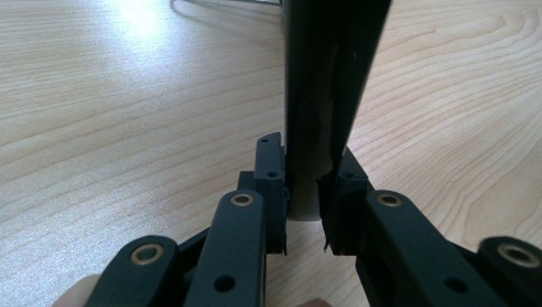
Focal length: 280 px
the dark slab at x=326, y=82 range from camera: 2 in.
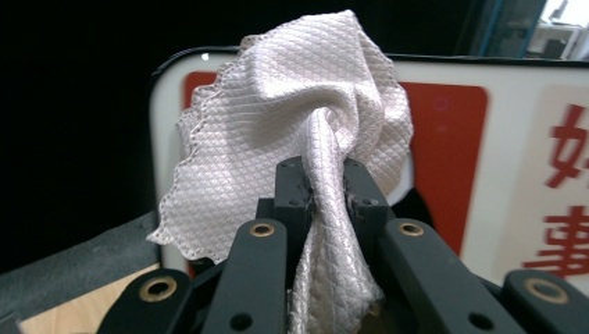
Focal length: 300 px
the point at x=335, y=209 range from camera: 3 in.
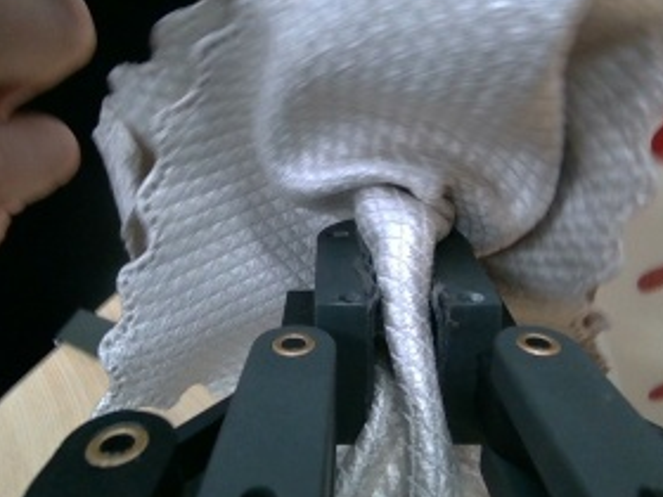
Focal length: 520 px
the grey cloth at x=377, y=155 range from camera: 4 in.
